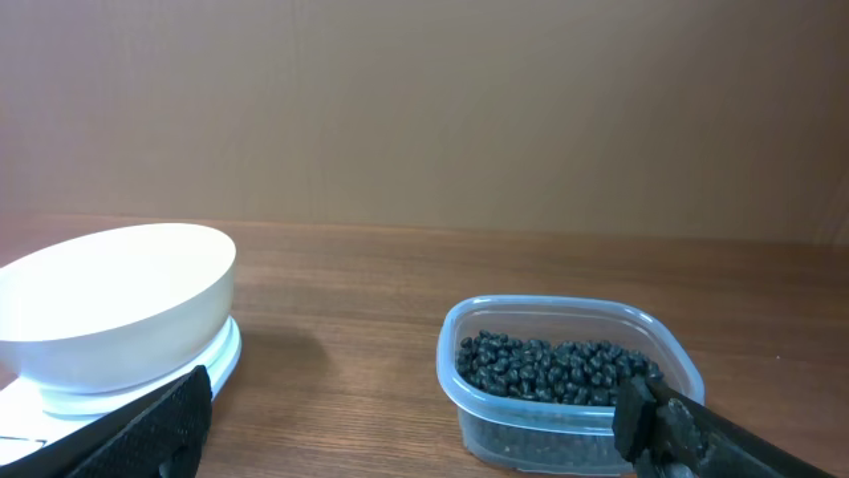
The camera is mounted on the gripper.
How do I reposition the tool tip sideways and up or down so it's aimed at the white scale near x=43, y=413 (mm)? 263mm to the left, then 163mm down
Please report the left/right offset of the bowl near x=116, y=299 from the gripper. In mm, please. 268mm to the left
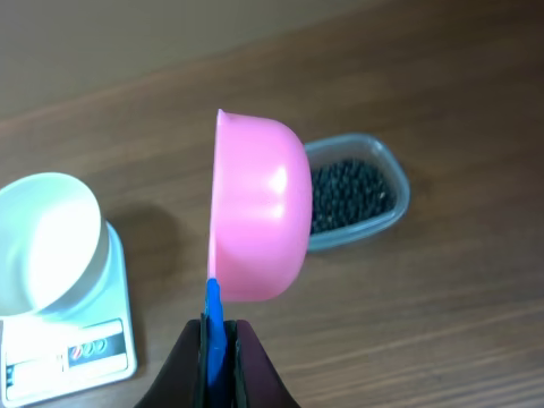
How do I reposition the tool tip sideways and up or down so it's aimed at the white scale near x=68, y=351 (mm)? 170mm to the left, then 249mm down
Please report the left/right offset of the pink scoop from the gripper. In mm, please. 13mm to the right
